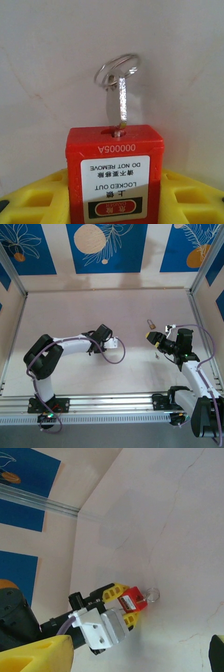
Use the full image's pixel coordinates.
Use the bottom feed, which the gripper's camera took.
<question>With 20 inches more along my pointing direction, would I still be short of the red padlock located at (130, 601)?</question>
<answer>no</answer>
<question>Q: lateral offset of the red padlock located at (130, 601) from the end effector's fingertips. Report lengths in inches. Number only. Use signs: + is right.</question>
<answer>-0.7</answer>
